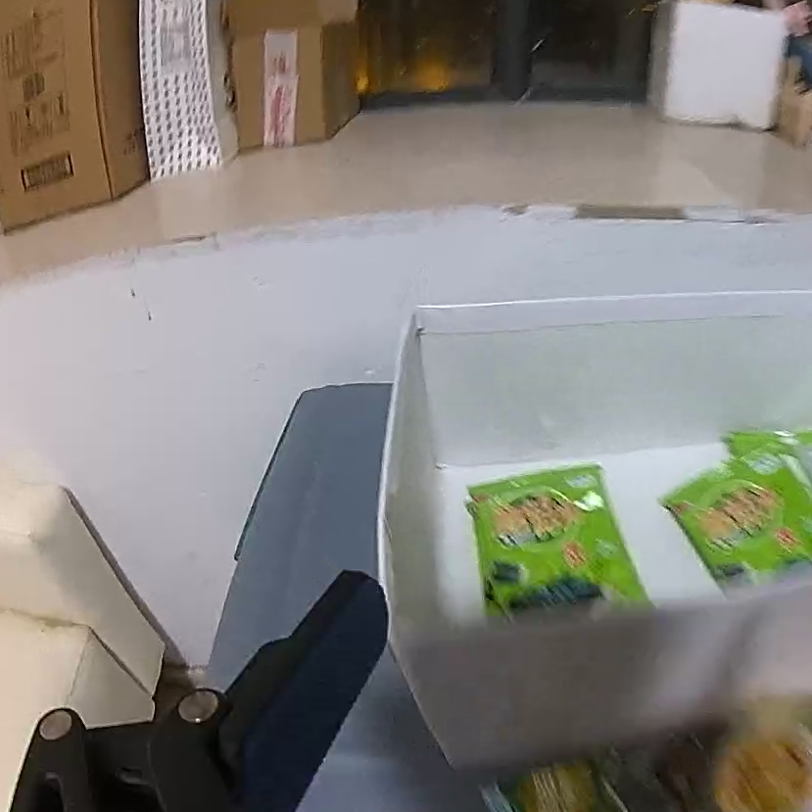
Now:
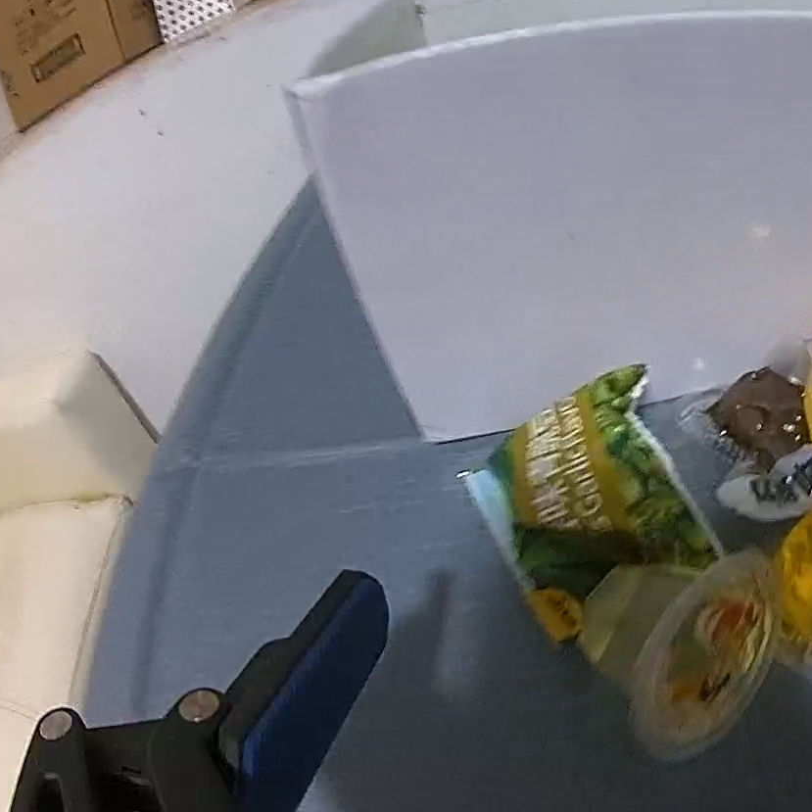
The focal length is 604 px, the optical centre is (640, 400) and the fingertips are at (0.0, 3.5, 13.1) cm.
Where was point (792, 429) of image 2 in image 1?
[703, 793]
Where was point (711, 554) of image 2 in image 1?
out of view
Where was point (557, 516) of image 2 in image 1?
out of view
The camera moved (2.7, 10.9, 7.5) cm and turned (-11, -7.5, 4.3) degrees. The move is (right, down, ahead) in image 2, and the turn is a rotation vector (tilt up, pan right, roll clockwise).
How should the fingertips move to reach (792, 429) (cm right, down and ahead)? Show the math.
In image 1: (703, 793)
Lens distortion: too large to triangulate
Estimated depth ≈ 15.0 cm
Right of the camera = (x - centre x) × depth / focal length = (792 - 640) × 15.0 / 604 = 3.8 cm
Down from the camera = (y - centre y) × depth / focal length = (429 - 400) × 15.0 / 604 = 0.7 cm
From the fingertips = (right, down, depth) - fingertips = (3.8, 0.7, 15.0) - (0.0, 3.5, 13.1) = (3.8, -2.8, 1.9) cm
Between the fingers? no
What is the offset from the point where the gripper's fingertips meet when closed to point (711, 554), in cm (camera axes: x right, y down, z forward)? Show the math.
In image 1: out of view, so can't triangulate
Estimated depth ≈ 13.9 cm
Right of the camera = (x - centre x) × depth / focal length = (711 - 640) × 13.9 / 604 = 1.6 cm
Down from the camera = (y - centre y) × depth / focal length = (554 - 400) × 13.9 / 604 = 3.5 cm
From the fingertips = (right, down, depth) - fingertips = (1.6, 3.5, 13.9) - (0.0, 3.5, 13.1) = (1.6, 0.0, 0.8) cm
Between the fingers? maybe
